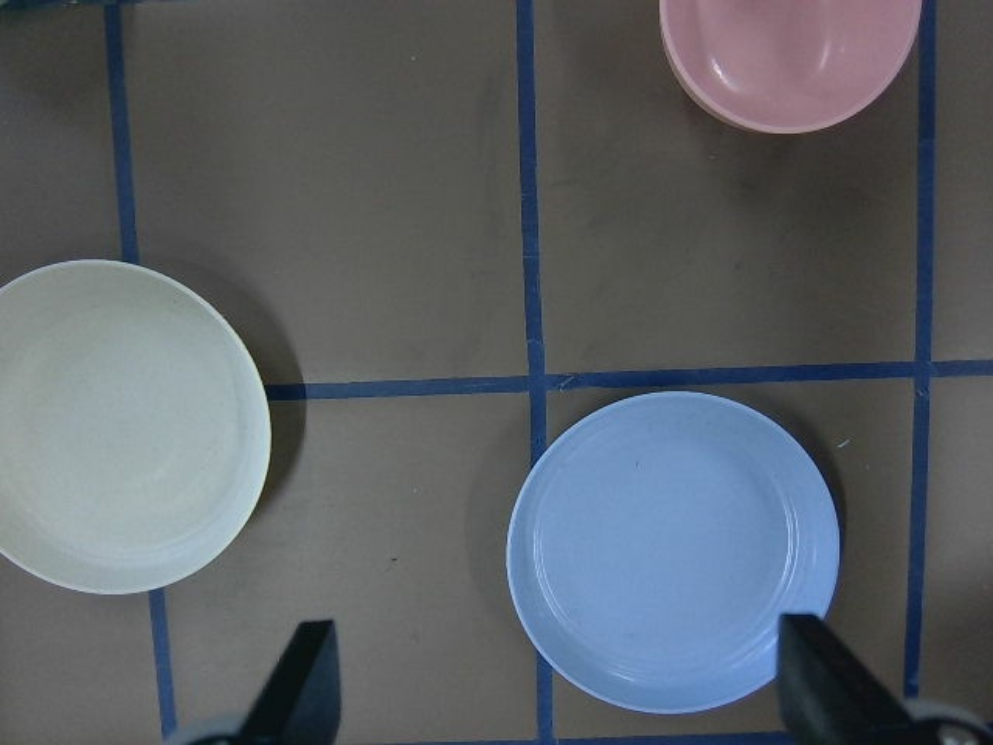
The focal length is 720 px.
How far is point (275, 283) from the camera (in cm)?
44.4
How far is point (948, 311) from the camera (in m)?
0.444
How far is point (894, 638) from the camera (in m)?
0.465
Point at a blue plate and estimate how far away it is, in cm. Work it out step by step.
Pixel: (672, 551)
Edges: (565, 679), (775, 424)
Apparent size = √((775 − 565)² + (679 − 424)²) = 330 px
Real size ≈ 20.2 cm
Distance = focal length × real size ÷ apparent size = 720 × 20.2 ÷ 330 = 44.1 cm
